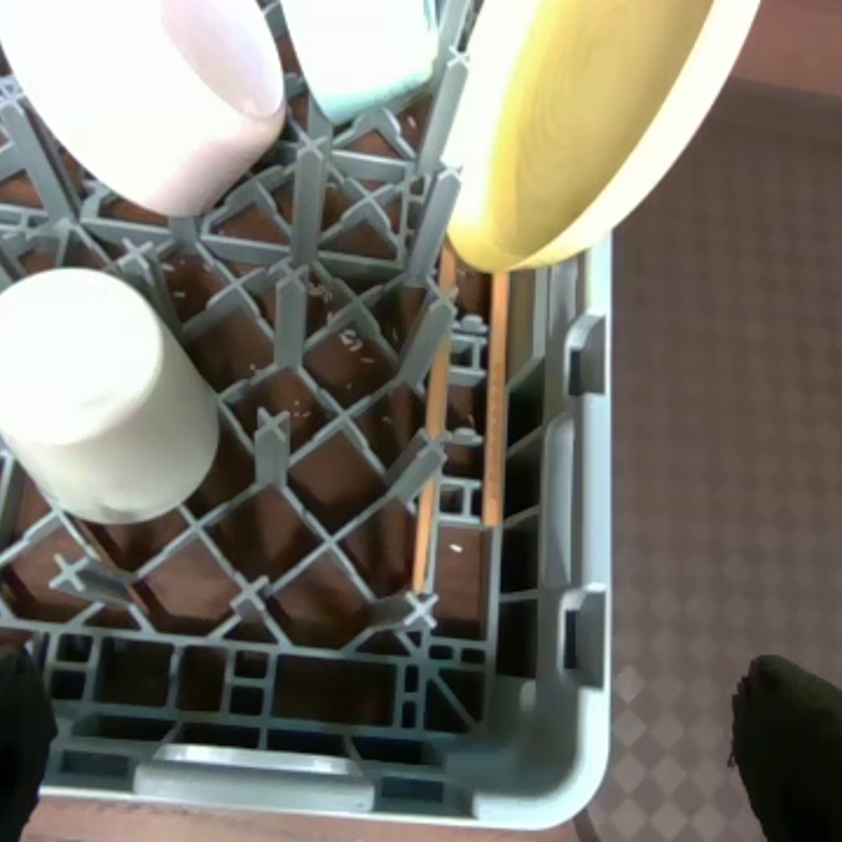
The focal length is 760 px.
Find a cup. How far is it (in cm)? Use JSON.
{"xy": [148, 73], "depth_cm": 25.3}
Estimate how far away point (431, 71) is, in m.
0.324
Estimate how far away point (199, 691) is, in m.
0.296
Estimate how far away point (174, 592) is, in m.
0.312
